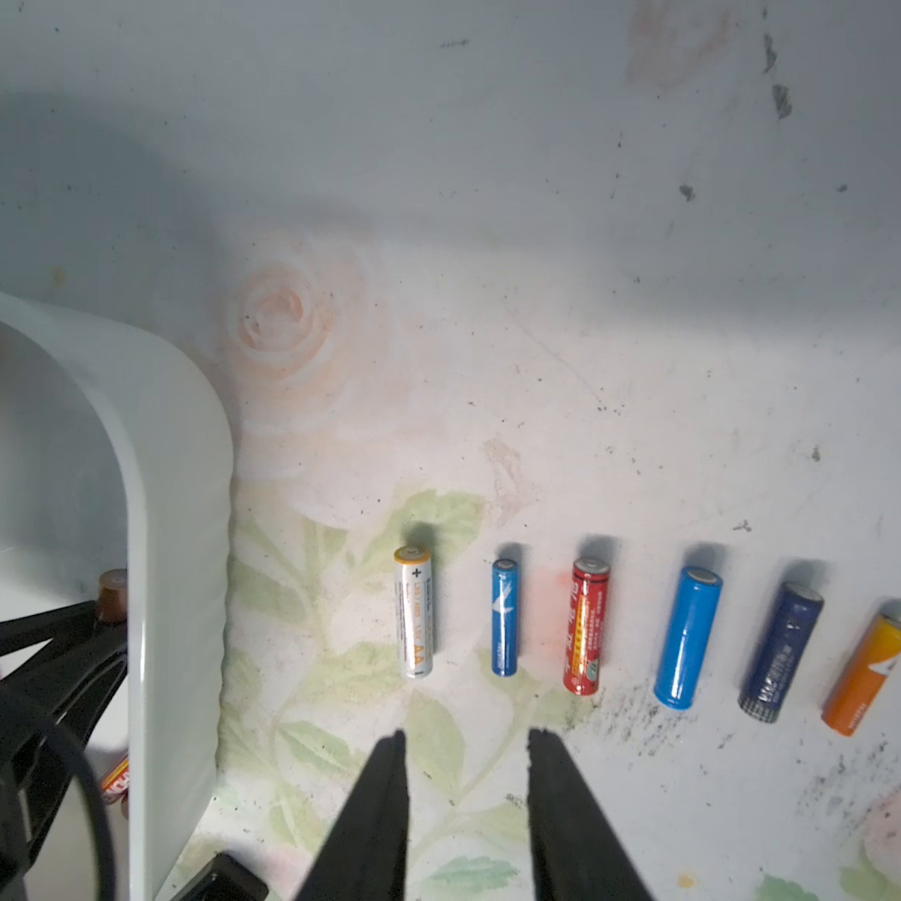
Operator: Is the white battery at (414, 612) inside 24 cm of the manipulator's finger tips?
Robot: Yes
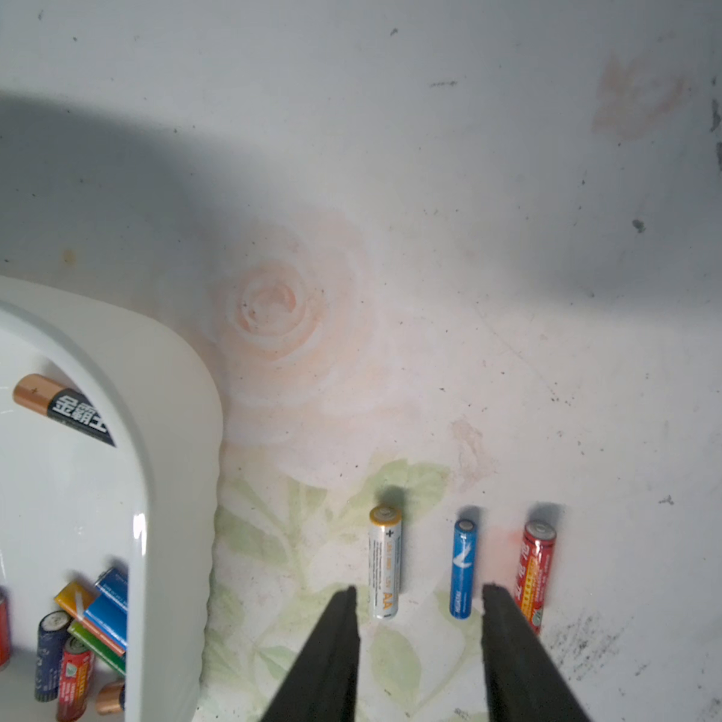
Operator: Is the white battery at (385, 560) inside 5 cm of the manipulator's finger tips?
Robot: No
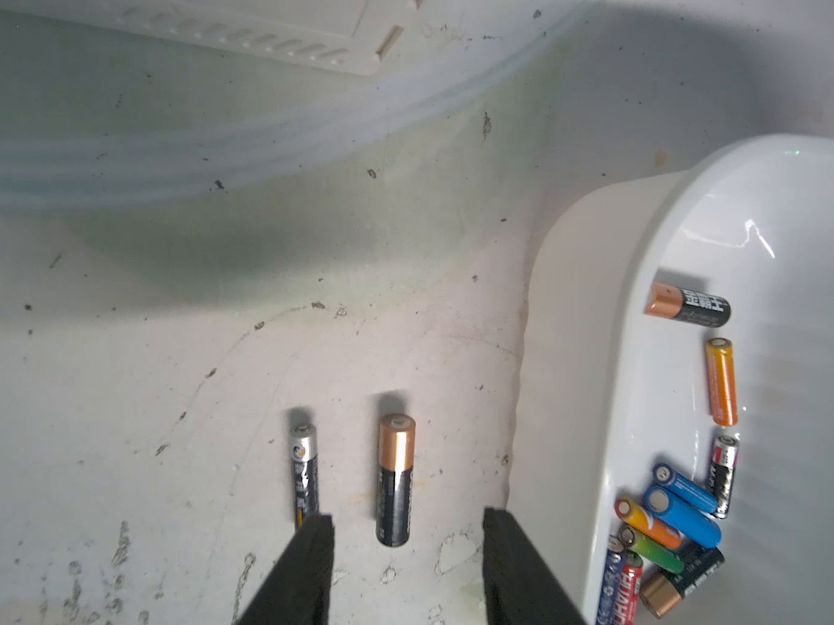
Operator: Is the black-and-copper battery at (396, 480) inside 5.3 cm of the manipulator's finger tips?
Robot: No
